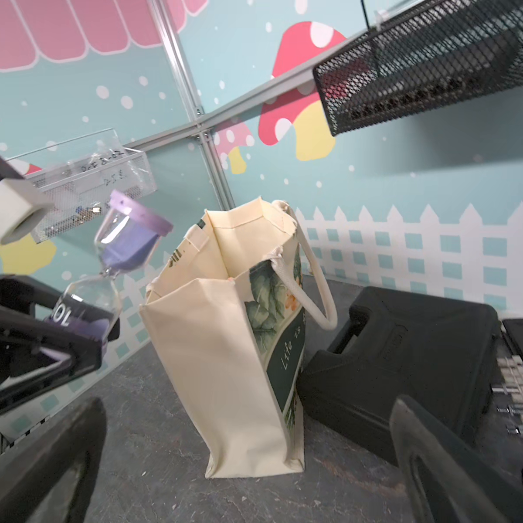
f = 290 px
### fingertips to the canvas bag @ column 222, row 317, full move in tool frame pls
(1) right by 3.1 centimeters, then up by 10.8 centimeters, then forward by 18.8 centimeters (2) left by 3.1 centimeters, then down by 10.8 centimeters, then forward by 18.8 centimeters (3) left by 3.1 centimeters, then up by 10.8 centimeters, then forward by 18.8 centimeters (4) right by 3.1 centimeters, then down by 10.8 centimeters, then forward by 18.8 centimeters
(2)

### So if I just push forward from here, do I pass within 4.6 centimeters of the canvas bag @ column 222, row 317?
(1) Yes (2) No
(2)

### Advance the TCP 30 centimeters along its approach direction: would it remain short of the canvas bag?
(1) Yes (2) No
(2)

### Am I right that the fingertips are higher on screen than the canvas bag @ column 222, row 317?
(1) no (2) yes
(1)

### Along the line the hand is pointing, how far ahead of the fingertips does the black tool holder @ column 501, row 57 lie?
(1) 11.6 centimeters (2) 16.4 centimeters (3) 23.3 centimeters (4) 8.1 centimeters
(3)

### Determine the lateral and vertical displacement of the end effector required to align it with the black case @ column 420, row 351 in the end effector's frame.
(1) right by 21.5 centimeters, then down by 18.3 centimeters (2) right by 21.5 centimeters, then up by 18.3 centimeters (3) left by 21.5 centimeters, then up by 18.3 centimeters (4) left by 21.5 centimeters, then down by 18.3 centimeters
(1)

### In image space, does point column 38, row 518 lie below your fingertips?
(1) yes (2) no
(1)

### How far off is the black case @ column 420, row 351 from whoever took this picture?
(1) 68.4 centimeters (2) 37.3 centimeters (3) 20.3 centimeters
(2)

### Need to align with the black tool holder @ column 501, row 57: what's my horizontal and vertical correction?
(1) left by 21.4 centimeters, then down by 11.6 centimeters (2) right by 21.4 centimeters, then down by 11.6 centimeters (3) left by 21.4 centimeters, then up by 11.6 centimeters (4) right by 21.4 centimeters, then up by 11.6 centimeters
(4)

